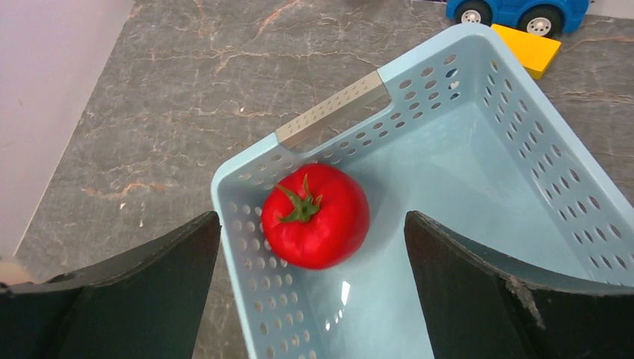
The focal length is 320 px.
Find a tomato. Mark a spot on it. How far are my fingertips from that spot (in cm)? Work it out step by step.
Where the fingertips would meet: at (311, 217), depth ≈ 15.0 cm
Tomato: at (315, 209), depth ≈ 21.9 cm
Forward = object depth − fingertip depth = 21.9 − 15.0 = 6.9 cm
Right of the fingertips ≈ 0.2 cm
Down from the fingertips ≈ 0.2 cm
Total distance = √(forward² + right² + down²) = √(6.9² + 0.2² + 0.2²) = 6.9 cm
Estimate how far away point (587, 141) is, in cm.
22.0
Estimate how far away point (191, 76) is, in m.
0.408
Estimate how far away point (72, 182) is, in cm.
46.9
